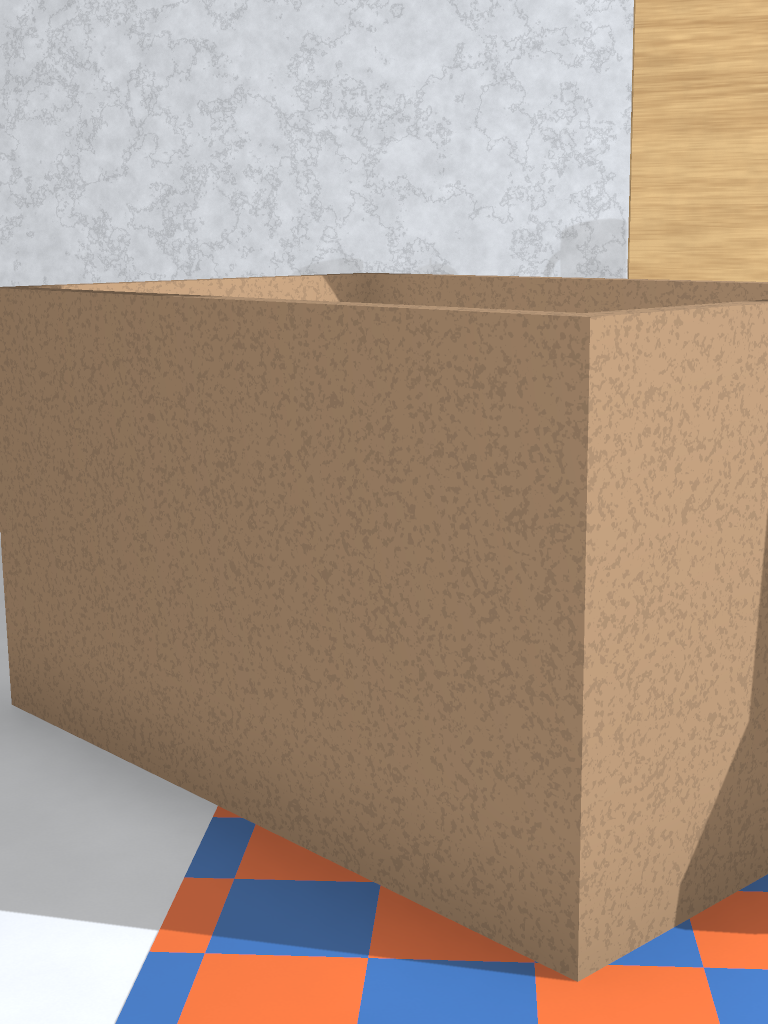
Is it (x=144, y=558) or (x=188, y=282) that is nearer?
(x=144, y=558)

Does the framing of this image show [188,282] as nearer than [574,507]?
No

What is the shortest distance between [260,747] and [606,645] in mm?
145

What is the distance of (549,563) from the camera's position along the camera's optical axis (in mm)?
347

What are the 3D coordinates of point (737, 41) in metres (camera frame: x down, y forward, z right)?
(-0.593, 1.764, 0.446)

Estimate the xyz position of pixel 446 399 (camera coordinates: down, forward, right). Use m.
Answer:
(-0.029, 0.366, 0.016)

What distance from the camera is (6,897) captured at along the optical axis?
1.348 ft

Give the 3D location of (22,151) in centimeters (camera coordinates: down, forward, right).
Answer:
(-104.0, 403.8, -104.3)

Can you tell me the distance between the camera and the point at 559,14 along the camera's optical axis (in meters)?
3.46

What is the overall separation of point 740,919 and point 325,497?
16.7 centimetres

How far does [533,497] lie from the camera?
13.70 inches

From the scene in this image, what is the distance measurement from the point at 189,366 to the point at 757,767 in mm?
214

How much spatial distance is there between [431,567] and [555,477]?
0.173ft

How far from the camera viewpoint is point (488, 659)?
1.207 feet

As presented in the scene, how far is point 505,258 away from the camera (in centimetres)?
362.2

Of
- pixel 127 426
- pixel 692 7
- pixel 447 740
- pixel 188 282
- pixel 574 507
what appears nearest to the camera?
pixel 574 507

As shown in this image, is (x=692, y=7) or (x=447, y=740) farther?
(x=692, y=7)

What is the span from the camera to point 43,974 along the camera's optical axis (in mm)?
368

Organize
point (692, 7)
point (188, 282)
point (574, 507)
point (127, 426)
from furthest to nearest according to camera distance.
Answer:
point (692, 7) → point (188, 282) → point (127, 426) → point (574, 507)

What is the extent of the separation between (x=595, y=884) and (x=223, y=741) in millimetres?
152

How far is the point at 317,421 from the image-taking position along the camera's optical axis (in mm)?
406

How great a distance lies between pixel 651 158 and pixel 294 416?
1.52 meters

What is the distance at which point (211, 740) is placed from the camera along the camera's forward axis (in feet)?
1.54
